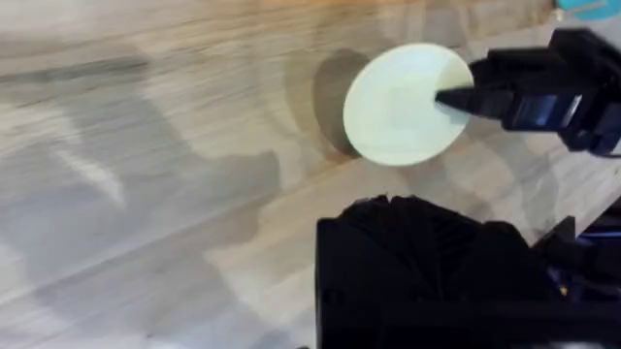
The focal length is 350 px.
[INFO] direct distance the plate @ column 403, row 101–point column 363, row 277: 206mm
[INFO] the plate @ column 403, row 101 depth from viewpoint: 302mm
[INFO] camera-nearest of point column 509, row 111 and point column 363, row 277: point column 363, row 277
[INFO] nearer to lens (point column 466, row 55 / point column 416, row 270): point column 416, row 270
[INFO] point column 533, row 25 observed depth: 544mm
[INFO] dist point column 416, row 270 to point column 533, row 25: 574mm
[INFO] sensor-to-point column 166, row 281 distance: 291mm
[INFO] direct distance point column 473, row 280–point column 466, row 55: 411mm
